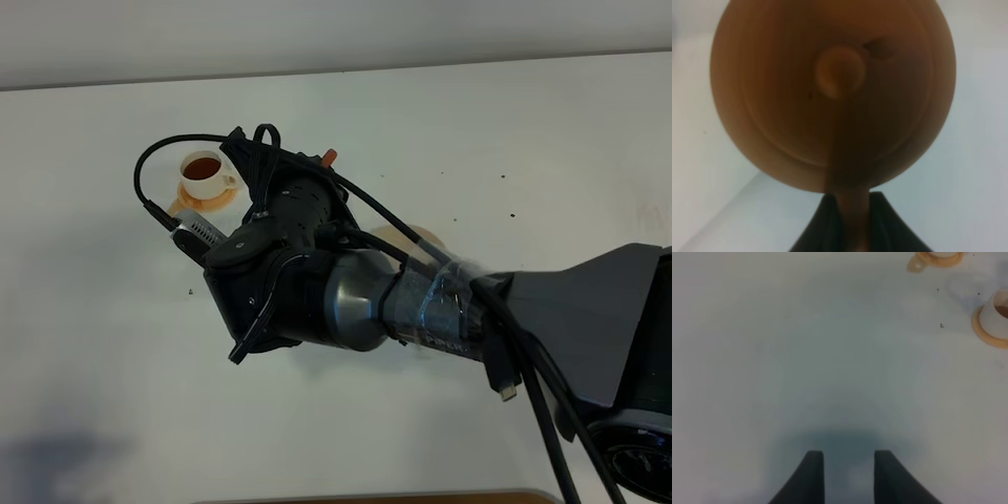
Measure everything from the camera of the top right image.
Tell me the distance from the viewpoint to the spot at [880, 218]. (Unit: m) 0.095 m or so.
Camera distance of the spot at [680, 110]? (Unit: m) 0.254 m.
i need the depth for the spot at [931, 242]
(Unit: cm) It's 34.2 cm away.
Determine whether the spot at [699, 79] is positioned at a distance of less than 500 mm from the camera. yes
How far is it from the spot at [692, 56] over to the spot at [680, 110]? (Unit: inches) ~2.4 in
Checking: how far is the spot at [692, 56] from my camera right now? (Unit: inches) It's roughly 8.3 in from the lens.
